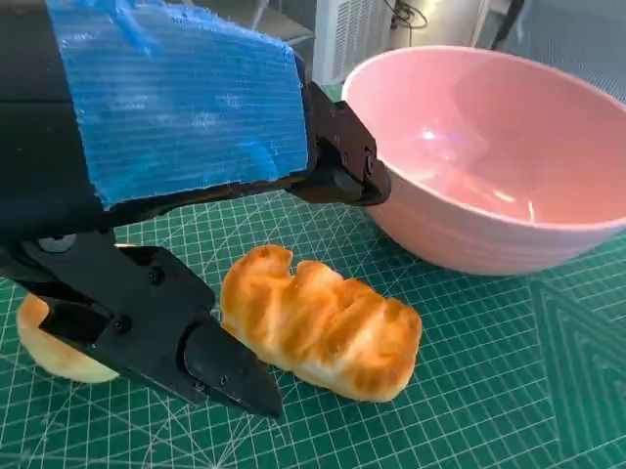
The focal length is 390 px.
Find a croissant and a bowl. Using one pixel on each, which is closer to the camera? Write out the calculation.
Croissant: at (318, 324), depth ≈ 18.6 cm
Bowl: at (503, 149), depth ≈ 31.5 cm
Depths: 18.6 < 31.5
Closer: croissant
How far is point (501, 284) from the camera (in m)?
0.27
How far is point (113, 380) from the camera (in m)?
0.21
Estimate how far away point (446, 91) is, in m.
0.31
